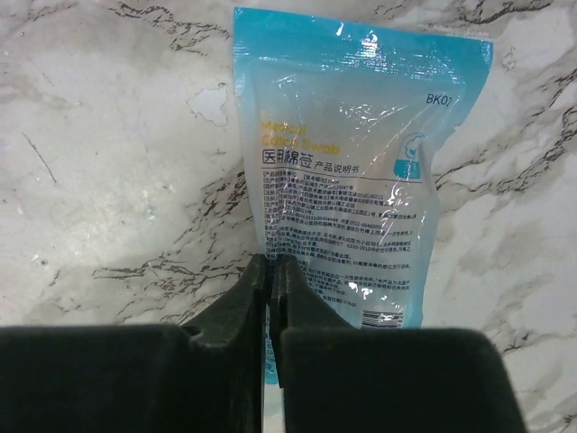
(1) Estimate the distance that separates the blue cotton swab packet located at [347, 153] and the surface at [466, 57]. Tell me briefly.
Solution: Roughly 0.061 m in a straight line.
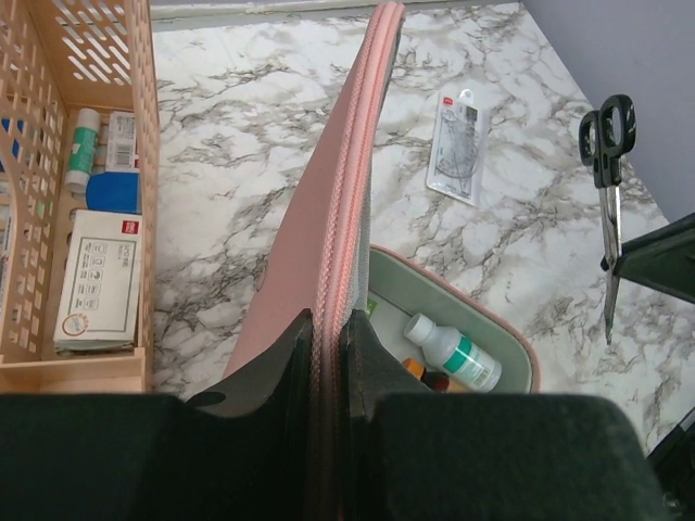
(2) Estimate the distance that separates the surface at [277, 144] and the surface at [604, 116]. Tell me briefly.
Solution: Roughly 0.342 m in a straight line.
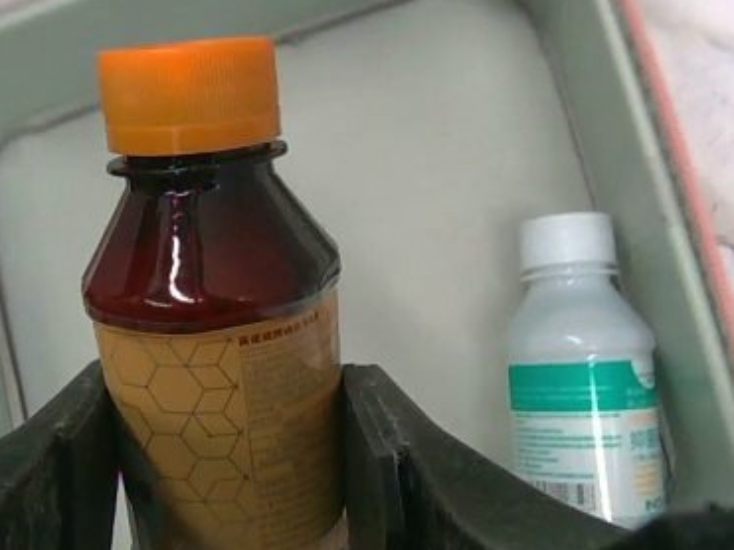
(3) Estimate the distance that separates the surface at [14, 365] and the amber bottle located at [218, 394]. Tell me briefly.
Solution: Roughly 0.227 m in a straight line.
